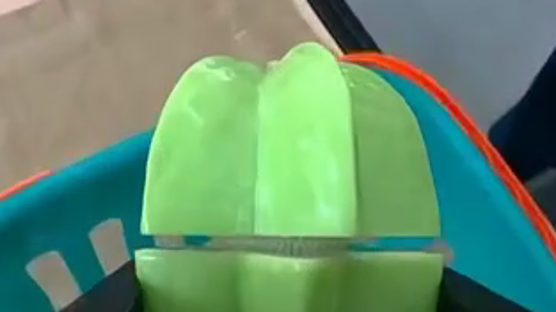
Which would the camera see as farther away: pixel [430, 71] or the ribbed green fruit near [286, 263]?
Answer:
Pixel [430, 71], I'd say.
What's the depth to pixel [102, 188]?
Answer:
19.1 centimeters, roughly.
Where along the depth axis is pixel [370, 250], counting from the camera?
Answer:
That's 8.8 centimeters.
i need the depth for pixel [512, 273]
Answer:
Estimated at 22.2 centimeters.
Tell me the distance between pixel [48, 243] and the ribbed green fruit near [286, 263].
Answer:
Straight line: 14.9 centimeters.
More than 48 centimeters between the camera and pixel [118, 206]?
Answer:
No
